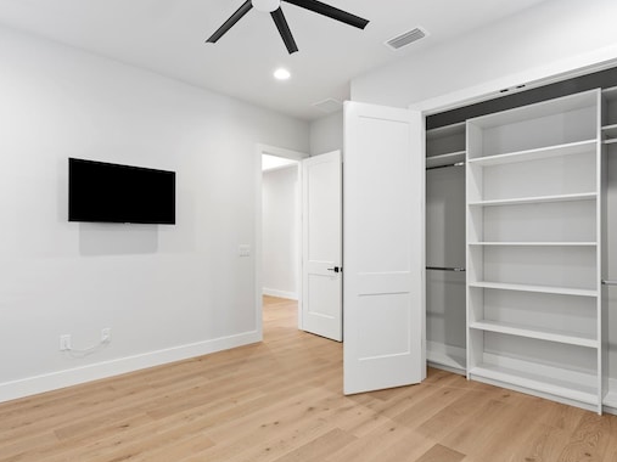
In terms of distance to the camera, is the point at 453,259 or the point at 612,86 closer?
the point at 612,86

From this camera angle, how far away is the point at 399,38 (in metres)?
3.14

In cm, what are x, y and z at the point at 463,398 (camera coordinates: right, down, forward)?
(121, 131, 287)

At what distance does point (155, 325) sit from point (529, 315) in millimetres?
3536

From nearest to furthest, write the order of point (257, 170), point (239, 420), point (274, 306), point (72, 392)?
point (239, 420)
point (72, 392)
point (257, 170)
point (274, 306)

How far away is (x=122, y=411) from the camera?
269 centimetres

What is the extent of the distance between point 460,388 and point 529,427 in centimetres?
68

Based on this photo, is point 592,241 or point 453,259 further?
point 453,259

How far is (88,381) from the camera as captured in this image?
10.7 ft

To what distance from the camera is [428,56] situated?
130 inches

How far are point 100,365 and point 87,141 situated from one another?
2033 millimetres

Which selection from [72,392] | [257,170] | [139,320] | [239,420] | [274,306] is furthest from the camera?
[274,306]

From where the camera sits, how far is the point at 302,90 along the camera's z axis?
167 inches

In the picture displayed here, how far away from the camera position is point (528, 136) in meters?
3.27

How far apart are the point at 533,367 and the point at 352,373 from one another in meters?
1.63

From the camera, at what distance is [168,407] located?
2.74m

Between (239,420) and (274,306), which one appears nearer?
(239,420)

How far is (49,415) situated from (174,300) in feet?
4.73

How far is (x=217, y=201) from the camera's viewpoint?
427 cm

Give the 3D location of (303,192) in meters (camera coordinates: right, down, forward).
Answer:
(-0.07, -0.52, 5.05)

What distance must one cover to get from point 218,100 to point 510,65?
2.97 meters

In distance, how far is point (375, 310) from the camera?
3.07m

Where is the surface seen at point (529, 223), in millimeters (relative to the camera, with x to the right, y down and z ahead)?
(1950, -68, 3259)
